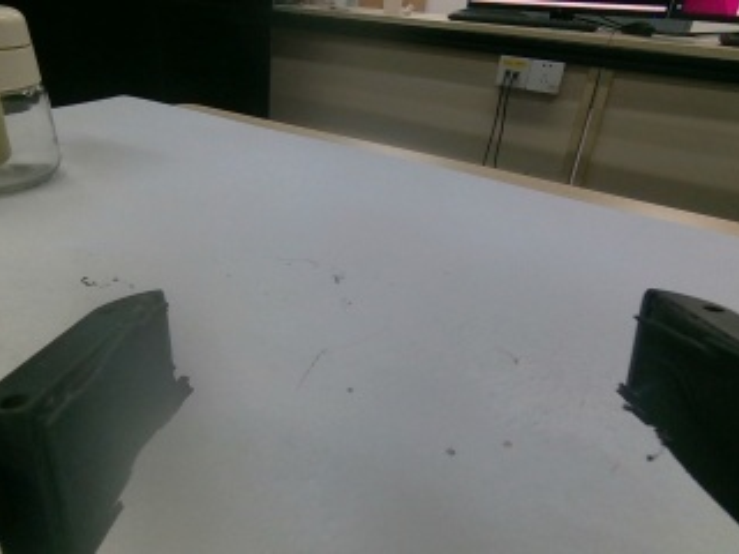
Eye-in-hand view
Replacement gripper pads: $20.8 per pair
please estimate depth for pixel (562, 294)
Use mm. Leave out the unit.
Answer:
277
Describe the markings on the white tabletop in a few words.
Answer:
Small dark specks and faint scratches
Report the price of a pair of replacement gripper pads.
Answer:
$20.8 per pair
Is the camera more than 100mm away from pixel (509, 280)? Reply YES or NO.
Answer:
YES.
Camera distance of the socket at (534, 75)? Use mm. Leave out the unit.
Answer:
1348
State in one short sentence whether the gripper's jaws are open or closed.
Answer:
The gripper's jaws are open.
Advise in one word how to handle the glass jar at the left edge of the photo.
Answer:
Gently
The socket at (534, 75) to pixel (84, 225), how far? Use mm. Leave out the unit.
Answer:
1310
